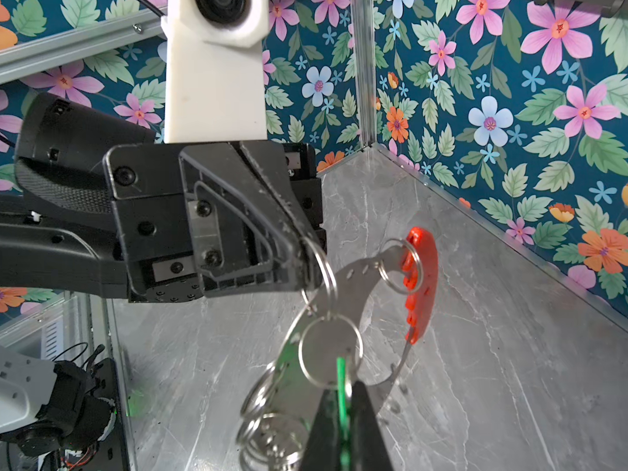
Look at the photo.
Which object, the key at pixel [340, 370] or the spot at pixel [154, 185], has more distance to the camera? the spot at pixel [154, 185]
